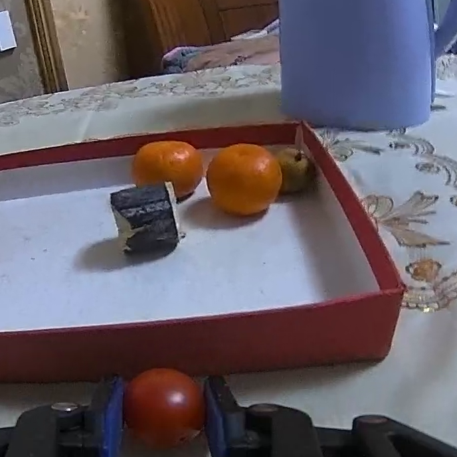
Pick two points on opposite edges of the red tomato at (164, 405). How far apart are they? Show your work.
Physical span ≈ 2.3 cm
Opposite edges: (164, 368), (164, 448)
Span in the image = 448 - 368 = 80 px
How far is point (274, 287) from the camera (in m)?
0.229
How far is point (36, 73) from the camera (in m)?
1.085
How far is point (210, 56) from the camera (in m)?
1.130
